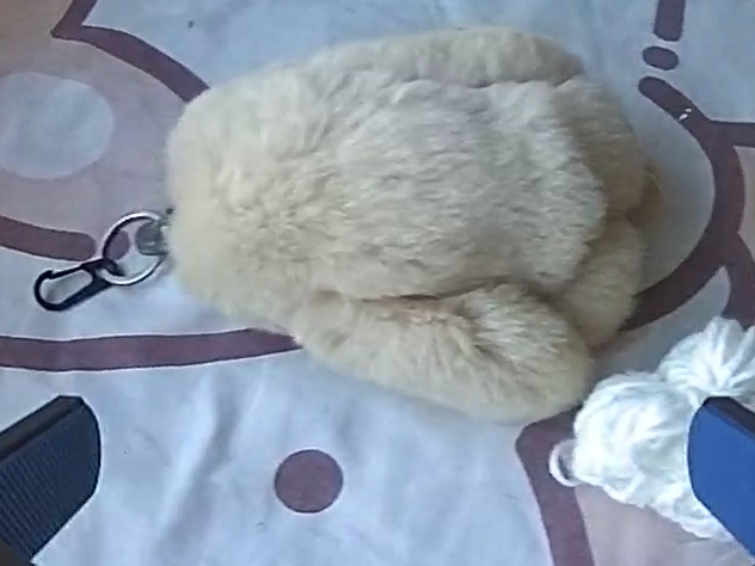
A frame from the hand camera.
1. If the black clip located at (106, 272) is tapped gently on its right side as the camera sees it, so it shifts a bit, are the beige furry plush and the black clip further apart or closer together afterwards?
Further apart
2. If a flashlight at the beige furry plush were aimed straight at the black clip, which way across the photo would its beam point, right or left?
Left
